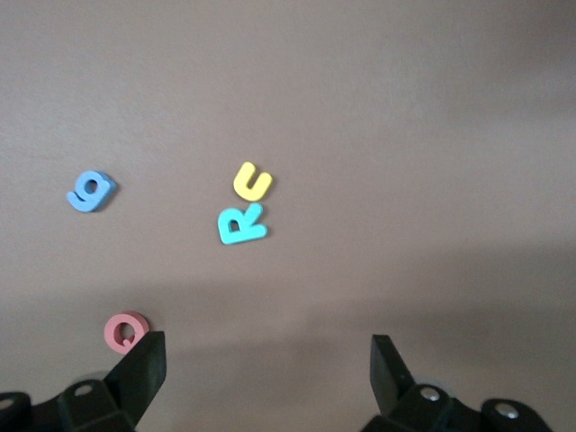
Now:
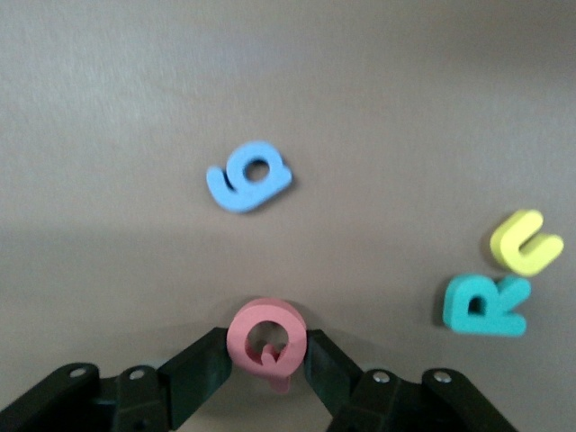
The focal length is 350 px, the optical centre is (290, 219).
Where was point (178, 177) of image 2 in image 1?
[57, 202]
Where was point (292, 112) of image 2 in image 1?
[104, 149]
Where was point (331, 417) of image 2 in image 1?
on the gripper
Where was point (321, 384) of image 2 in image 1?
on the gripper
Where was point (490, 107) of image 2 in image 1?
[209, 111]
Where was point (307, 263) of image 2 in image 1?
[138, 228]
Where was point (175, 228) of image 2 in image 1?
[63, 230]
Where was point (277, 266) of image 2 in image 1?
[123, 235]
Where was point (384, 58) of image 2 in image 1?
[143, 103]
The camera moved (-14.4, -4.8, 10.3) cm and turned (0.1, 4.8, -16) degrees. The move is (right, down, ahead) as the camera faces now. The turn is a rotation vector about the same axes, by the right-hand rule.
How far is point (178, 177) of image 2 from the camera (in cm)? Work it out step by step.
Same point in image 1: (57, 202)
Lens distortion: small
Corrected for the turn = (57, 202) rotated by (-0.1, -4.8, 16) degrees = (27, 130)
Parallax in x = 27 - 178 = -151 px
Pixels from centre = 27 - 290 = -263 px
Depth = (focal length · move right - pixels from centre · move ahead) / parallax = (350 · (-14.4) - (-263) · 10.3) / (-151) = (-5040 - (-2708.9)) / (-151) = -2331.1 / (-151) = 15.4 cm
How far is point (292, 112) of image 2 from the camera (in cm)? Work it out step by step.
Same point in image 1: (104, 149)
Lens distortion: small
Corrected for the turn = (104, 149) rotated by (-0.1, -4.8, 16) degrees = (93, 91)
Parallax in x = 93 - 292 = -199 px
Pixels from centre = 93 - 290 = -197 px
Depth = (focal length · move right - pixels from centre · move ahead) / parallax = (350 · (-14.4) - (-197) · 10.3) / (-199) = (-5040 - (-2029.1)) / (-199) = -3010.9 / (-199) = 15.1 cm
